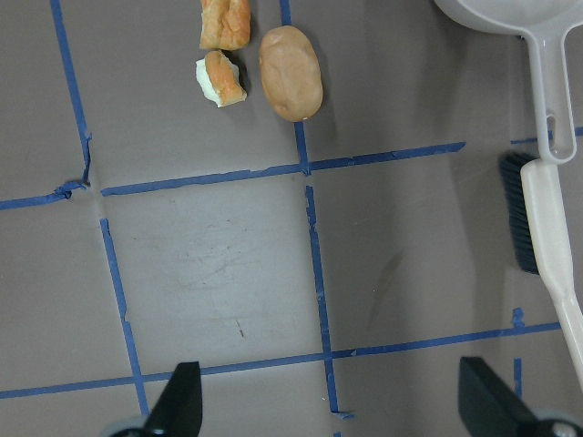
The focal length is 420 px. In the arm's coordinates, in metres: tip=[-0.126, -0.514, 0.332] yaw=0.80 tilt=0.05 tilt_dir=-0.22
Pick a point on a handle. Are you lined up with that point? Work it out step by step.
Handle: pixel (553, 113)
Going straight down, the gripper lands at: (299, 224)
Gap right in the image ≈ 0.241 m
Gap up in the image ≈ 0.115 m
Image right, in the arm's axes = (cos(yaw), sin(yaw)) = (cos(0.80), sin(0.80)) = (0.697, 0.717)
Image up, in the arm's axes = (-sin(yaw), cos(yaw)) = (-0.717, 0.697)
Move = gap right × image right + gap up × image up = 0.241 × (0.697, 0.717) + 0.115 × (-0.717, 0.697) = (0.086, 0.253) m
New position = tip + move = (-0.126, -0.514) + (0.086, 0.253) = (-0.040, -0.261) m
Length of the move = √(0.086² + 0.253²) = 0.267 m
Lined up (within 0.02 m)? 0.267 ≥ 0.02, so no
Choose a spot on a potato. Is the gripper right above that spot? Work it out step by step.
Potato: pixel (288, 61)
Going straight down, the gripper lands at: (299, 224)
Gap right in the image ≈ -0.010 m
Gap up in the image ≈ 0.168 m
Image right, in the arm's axes = (cos(yaw), sin(yaw)) = (cos(0.80), sin(0.80)) = (0.697, 0.717)
Image up, in the arm's axes = (-sin(yaw), cos(yaw)) = (-0.717, 0.697)
Move = gap right × image right + gap up × image up = -0.010 × (0.697, 0.717) + 0.168 × (-0.717, 0.697) = (-0.127, 0.110) m
New position = tip + move = (-0.126, -0.514) + (-0.127, 0.110) = (-0.253, -0.404) m
Length of the move = √((-0.127)² + 0.110²) = 0.168 m
Lined up (within 0.02 m)? 0.168 ≥ 0.02, so no
